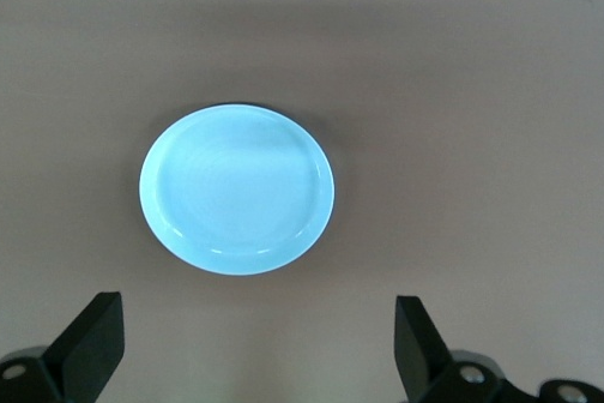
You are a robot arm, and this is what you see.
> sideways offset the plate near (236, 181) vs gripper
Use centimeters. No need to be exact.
4 centimeters left, roughly.
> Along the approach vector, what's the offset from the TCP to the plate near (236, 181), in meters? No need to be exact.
Looks like 0.30 meters.
